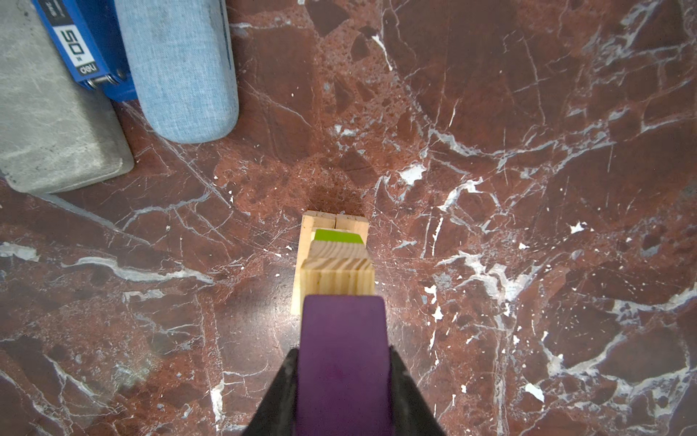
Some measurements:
(1) Compute the depth of the point at column 473, row 241 in camera coordinates. [inches] No need to be exact.
Solution: 9 inches
(2) Pick the nearer of the point at column 63, row 167 and the purple block at pixel column 342, row 324.
Solution: the purple block at pixel column 342, row 324
(3) Let me know the depth of the point at column 282, row 128. [inches] No need to be exact.
Solution: 8 inches
(4) Based on this photo, what's the distance between the point at column 282, row 128 and the purple block at pixel column 342, row 324 in inches? No need to be exact.
Solution: 6 inches
(5) Tell me the distance between the point at column 196, row 358 and the point at column 473, row 241. [inches] No need to be exact.
Solution: 11 inches
(6) Of the point at column 408, row 103 and the point at column 196, row 358, is the latter farther from the camera? Answer yes or no.
Solution: yes
